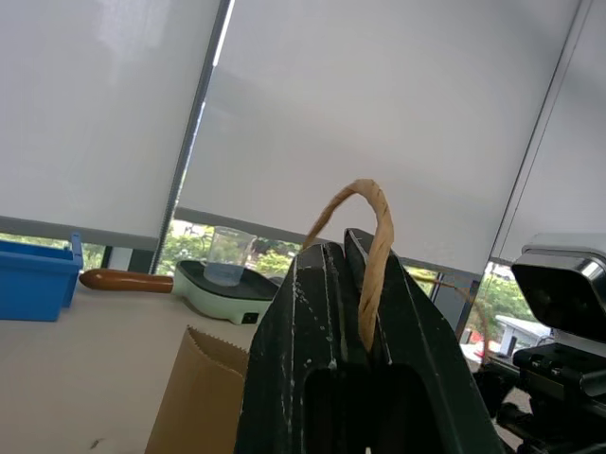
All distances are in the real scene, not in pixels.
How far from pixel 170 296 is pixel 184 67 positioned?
1.438ft

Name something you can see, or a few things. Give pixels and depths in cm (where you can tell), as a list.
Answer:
- windows [275, 254]
- bag handle [376, 264]: 6.7 cm

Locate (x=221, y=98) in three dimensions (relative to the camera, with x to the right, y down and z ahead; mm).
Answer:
(-175, -258, 778)

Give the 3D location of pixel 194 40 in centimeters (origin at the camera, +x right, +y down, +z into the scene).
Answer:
(-21.4, -35.3, 72.0)

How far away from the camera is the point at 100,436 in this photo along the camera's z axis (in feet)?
0.918

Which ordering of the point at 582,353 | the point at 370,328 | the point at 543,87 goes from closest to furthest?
the point at 370,328 < the point at 582,353 < the point at 543,87

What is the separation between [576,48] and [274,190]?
3.689 ft

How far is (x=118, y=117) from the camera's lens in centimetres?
68.6

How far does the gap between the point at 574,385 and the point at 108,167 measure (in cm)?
74.5

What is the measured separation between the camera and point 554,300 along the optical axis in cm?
19.1

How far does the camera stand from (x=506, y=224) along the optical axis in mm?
1343

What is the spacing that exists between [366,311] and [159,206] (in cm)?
77.4

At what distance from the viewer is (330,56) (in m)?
0.871

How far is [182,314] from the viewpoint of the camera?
56.0cm

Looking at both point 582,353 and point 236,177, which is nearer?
point 582,353

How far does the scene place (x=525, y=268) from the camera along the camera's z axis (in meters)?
0.192

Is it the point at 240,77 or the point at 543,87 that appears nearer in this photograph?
the point at 240,77

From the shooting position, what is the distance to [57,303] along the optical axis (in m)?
0.428
